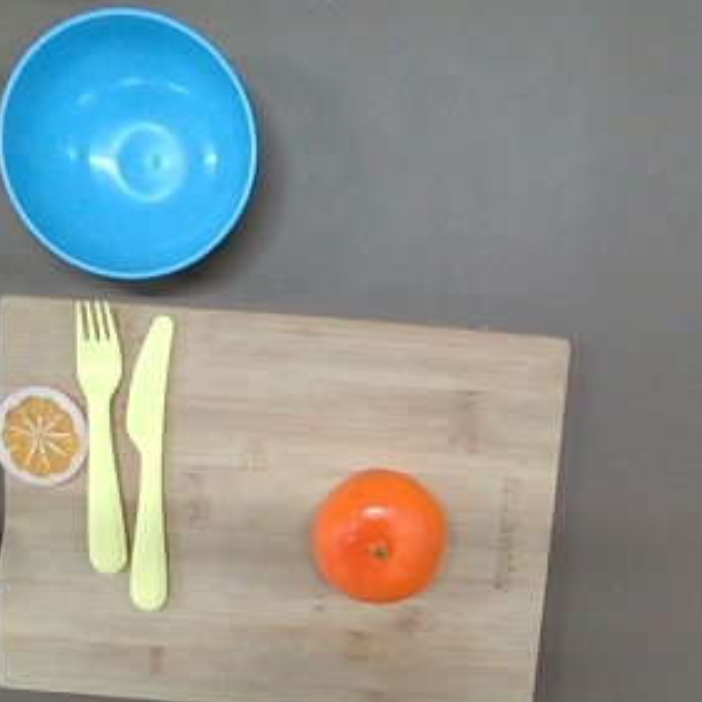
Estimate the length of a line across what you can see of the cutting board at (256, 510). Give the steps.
Real size ≈ 32.3 cm
Edges: (7, 490), (548, 534)
Size in pixels = √((548 - 7)² + (534 - 490)²) = 543 px
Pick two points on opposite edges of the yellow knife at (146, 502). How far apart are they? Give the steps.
Real size ≈ 16.7 cm
Edges: (144, 608), (150, 327)
Size in pixels = √((150 - 144)² + (608 - 327)²) = 281 px
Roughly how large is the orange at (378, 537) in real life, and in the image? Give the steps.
Real size ≈ 7.4 cm
Edges: (378, 469), (378, 601)
Size in pixels = 601 - 469 = 132 px
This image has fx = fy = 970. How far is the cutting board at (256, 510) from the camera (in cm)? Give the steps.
Distance = focal length × real size / size in pixels = 970 × 32.3 / 543 = 57.7 cm
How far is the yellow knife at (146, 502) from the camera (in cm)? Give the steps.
Distance = focal length × real size / size in pixels = 970 × 16.7 / 281 = 57.6 cm
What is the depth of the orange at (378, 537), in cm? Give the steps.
Distance = focal length × real size / size in pixels = 970 × 7.4 / 132 = 54.4 cm
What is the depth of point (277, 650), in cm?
59.0
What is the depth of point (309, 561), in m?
0.58
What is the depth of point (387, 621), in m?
0.59
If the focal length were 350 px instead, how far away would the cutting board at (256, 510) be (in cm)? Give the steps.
Distance = focal length × real size / size in pixels = 350 × 32.3 / 543 = 20.8 cm
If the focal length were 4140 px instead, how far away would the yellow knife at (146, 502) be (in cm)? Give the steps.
Distance = focal length × real size / size in pixels = 4140 × 16.7 / 281 = 246.0 cm
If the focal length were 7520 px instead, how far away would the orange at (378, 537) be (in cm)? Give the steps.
Distance = focal length × real size / size in pixels = 7520 × 7.4 / 132 = 421.6 cm
